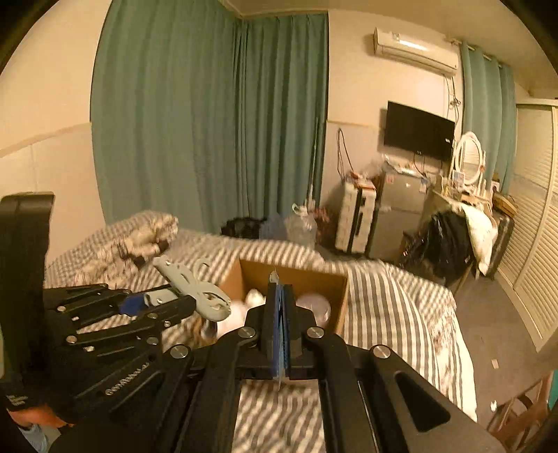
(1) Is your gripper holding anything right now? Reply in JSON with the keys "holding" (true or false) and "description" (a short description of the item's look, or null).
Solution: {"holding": true, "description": "pale grey-green object with a looped shape"}
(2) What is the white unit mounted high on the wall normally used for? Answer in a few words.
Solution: Cooling the room's air
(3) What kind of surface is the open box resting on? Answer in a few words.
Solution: A bed with striped bedding
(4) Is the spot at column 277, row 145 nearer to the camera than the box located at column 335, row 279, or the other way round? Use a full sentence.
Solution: For the box located at column 335, row 279 versus the spot at column 277, row 145, closer to the camera is the box located at column 335, row 279.
